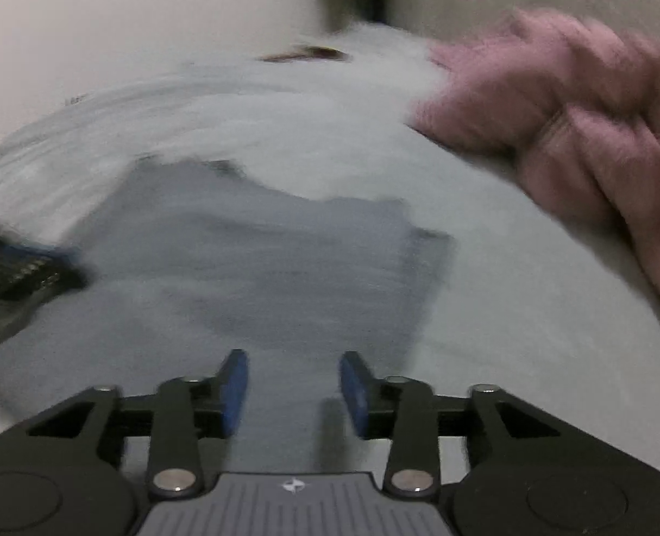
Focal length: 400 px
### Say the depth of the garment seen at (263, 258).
Maybe 24.7 centimeters.

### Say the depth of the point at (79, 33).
Somewhere near 96.4 centimeters.

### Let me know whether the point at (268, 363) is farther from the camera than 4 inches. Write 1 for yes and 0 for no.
1

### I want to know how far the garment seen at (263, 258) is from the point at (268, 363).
About 7.4 centimeters apart.

